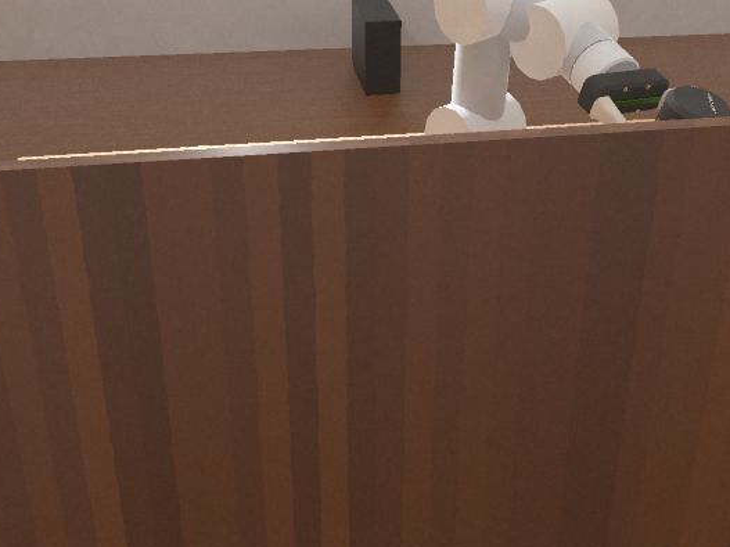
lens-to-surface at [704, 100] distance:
1197 millimetres
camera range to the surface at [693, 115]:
1170 millimetres
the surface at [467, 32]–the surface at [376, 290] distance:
510 millimetres
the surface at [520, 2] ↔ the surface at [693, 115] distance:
292 millimetres
